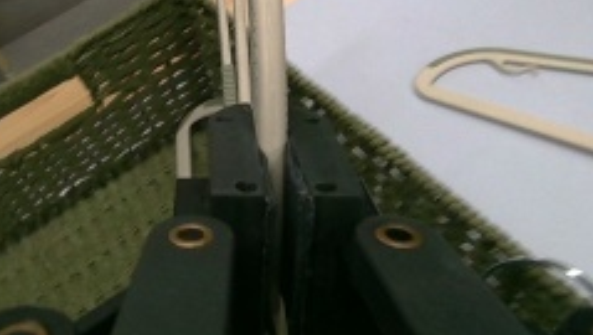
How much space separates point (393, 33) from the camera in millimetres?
461

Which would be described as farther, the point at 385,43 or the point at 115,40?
the point at 385,43

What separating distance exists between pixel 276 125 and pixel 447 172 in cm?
29.9

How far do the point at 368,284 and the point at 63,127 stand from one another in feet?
1.03

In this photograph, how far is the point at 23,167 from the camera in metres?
0.33

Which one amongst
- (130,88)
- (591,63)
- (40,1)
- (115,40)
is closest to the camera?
(115,40)

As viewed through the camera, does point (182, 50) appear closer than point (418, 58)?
Yes

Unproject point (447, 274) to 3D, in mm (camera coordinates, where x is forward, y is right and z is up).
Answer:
(69, 18, -13)

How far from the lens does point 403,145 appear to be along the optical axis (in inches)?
15.42

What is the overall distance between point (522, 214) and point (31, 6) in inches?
63.92

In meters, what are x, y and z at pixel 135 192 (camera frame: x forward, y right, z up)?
(0.376, -0.116, -0.018)

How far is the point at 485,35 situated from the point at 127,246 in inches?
12.67

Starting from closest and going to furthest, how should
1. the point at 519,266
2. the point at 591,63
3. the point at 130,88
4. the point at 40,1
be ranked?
the point at 519,266 → the point at 130,88 → the point at 591,63 → the point at 40,1

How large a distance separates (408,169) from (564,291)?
0.226 ft

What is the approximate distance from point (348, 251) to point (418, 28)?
417 mm

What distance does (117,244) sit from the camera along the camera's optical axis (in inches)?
13.91

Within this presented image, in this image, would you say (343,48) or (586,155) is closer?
(586,155)

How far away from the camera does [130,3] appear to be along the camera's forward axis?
1.50 m

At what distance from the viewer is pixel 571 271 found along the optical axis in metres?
0.31

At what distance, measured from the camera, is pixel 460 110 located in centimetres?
40.7

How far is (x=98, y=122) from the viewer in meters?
0.35

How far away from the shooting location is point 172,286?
0.06m

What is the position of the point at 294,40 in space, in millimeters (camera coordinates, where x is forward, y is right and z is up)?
(466, -3, 110)
